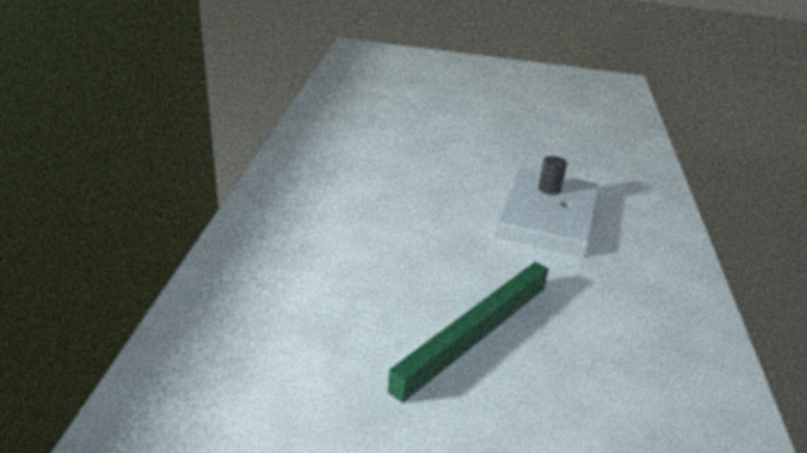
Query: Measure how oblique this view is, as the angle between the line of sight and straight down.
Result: 58 degrees
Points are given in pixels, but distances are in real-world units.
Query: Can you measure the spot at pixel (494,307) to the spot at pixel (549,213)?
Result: 7.4in
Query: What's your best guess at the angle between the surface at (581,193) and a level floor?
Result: 0 degrees
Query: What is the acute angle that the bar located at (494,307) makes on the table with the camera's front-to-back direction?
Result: 38 degrees
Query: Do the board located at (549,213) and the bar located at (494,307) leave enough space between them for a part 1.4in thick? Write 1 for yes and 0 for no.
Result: 1
